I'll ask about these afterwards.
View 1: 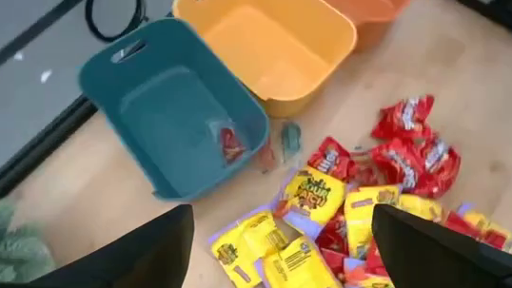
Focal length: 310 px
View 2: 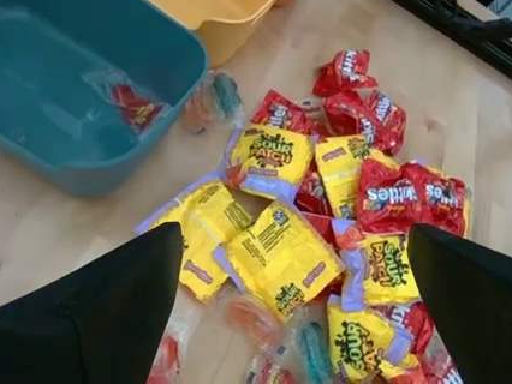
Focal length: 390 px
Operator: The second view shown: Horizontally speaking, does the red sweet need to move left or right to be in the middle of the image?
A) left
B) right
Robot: A) left
